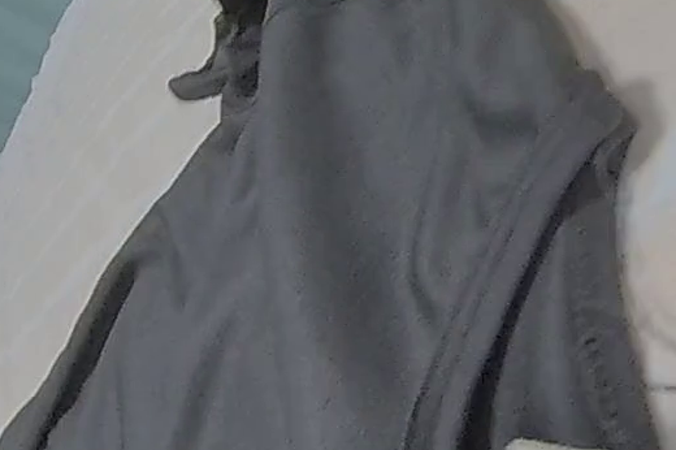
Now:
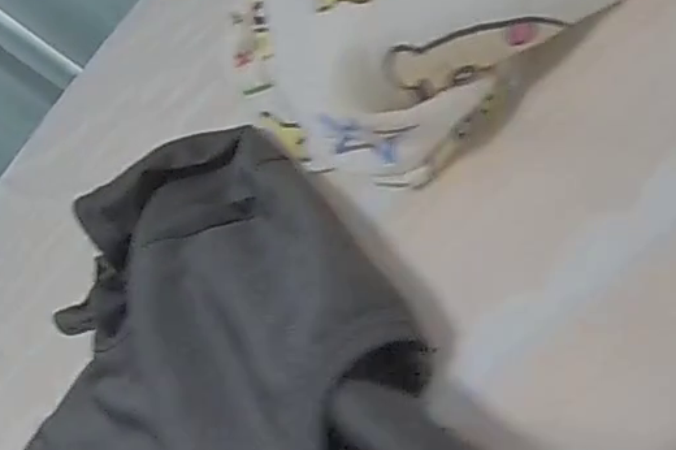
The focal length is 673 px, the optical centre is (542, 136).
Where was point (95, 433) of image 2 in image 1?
[217, 212]
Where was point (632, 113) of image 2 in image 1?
out of view
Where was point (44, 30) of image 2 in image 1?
out of view
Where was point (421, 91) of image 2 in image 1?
out of view
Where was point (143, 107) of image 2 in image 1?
out of view
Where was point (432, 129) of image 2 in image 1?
out of view
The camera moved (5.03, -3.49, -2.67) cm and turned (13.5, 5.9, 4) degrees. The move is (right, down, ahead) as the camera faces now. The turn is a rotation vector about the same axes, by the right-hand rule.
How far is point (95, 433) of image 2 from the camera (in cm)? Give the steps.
Same point in image 1: (217, 212)
Lens distortion: too large to triangulate
Estimated depth ≈ 24.9 cm
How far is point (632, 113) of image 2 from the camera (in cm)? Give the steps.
Same point in image 1: out of view, so can't triangulate
Estimated depth ≈ 16.7 cm
